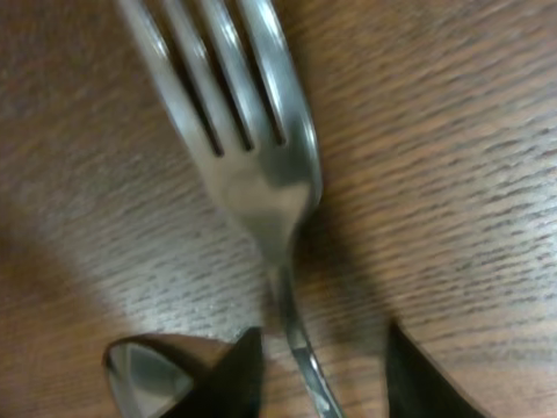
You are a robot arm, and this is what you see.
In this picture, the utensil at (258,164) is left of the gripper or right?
Left
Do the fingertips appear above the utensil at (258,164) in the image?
No
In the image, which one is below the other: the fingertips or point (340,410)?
Point (340,410)
